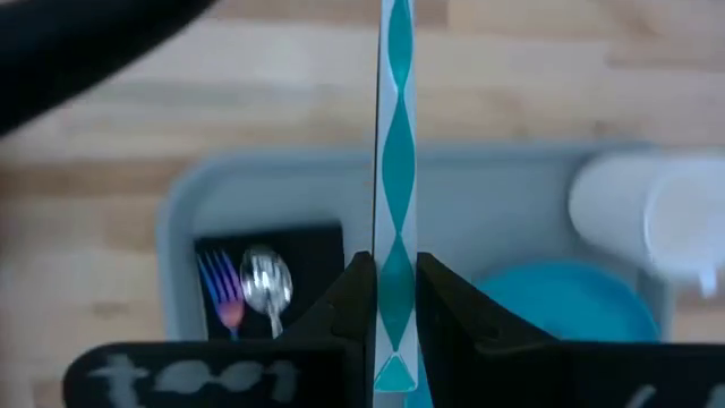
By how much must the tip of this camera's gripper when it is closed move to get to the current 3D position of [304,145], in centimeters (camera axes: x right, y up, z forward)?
(-6.0, 7.0, 19.2)

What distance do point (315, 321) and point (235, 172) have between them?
0.256 metres

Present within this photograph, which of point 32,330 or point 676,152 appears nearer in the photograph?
point 32,330

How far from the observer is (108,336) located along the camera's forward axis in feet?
1.013

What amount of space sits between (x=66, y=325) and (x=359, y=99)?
1.014 feet

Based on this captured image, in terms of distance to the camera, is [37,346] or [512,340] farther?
[37,346]

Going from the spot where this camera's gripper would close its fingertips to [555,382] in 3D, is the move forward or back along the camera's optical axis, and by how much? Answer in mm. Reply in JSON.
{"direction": "back", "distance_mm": 68}

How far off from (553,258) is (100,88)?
414 millimetres

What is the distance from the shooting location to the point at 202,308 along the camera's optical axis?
12.15 inches

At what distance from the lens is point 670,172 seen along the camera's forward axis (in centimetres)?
25.0

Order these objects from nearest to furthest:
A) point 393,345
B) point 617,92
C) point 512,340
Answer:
1. point 512,340
2. point 393,345
3. point 617,92

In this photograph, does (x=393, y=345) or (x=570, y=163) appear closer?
(x=393, y=345)

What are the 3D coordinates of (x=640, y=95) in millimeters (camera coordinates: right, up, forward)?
(255, 103, 336)

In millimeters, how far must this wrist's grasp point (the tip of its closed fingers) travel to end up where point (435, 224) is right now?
225

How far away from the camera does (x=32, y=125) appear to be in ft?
0.900

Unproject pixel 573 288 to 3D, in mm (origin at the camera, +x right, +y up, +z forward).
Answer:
(195, -76, 341)

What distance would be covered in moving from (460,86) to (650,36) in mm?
186

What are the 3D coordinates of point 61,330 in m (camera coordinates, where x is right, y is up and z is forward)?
(-0.254, -0.103, 0.303)

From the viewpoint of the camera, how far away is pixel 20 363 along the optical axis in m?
0.303

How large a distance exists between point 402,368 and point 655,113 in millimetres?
378

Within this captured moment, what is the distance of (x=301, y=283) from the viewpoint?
318mm

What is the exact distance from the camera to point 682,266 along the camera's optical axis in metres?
0.261

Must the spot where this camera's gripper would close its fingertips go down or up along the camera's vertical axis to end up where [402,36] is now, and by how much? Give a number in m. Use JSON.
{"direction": "up", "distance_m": 0.069}

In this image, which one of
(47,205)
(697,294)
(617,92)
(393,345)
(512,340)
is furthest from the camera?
(697,294)

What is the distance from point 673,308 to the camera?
37.0 cm

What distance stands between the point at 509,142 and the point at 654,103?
149mm

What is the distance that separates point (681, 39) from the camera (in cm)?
33.3
